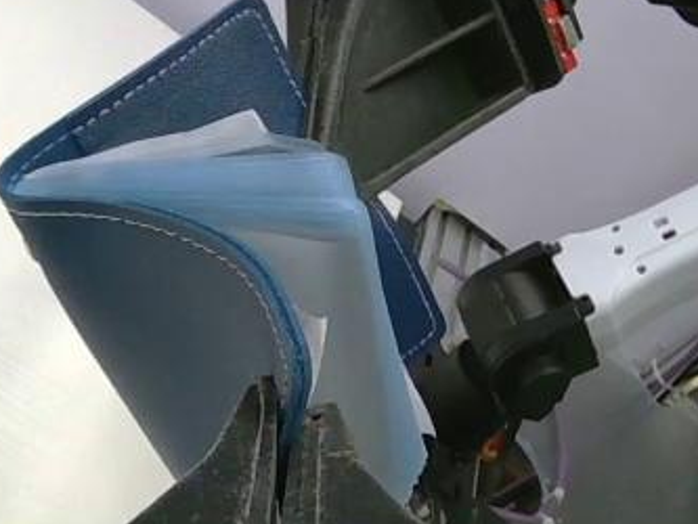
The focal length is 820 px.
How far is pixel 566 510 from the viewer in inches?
24.11

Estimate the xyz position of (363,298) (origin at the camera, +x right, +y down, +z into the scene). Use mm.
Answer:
(3, 7, 153)

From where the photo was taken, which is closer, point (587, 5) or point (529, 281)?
point (529, 281)

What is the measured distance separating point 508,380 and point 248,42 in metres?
0.356

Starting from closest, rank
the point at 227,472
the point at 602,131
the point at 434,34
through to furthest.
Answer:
the point at 227,472 < the point at 434,34 < the point at 602,131

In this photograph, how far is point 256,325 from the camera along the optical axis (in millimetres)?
146

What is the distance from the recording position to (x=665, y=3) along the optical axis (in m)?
0.311

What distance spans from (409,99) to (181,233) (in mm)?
97

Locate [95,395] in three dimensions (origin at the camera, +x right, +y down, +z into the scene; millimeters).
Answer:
(-136, 71, 434)

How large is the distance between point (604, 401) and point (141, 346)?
68.3 centimetres

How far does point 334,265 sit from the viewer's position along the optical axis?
0.487 ft

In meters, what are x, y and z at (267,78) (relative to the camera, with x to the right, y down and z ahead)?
(-0.019, -0.041, 0.189)

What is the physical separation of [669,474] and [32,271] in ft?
1.911

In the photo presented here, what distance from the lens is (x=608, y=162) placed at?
0.783 meters

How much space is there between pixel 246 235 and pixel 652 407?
76.4cm

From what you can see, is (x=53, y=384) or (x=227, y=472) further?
(x=53, y=384)

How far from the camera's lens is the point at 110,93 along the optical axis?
162mm

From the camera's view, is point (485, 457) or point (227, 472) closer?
point (227, 472)

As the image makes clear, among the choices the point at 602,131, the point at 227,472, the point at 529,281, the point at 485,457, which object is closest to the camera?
the point at 227,472

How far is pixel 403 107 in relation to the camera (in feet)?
0.708

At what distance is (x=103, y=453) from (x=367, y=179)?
0.272 m

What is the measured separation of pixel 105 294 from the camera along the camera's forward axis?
0.150m

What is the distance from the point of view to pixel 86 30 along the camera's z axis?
68.1 centimetres
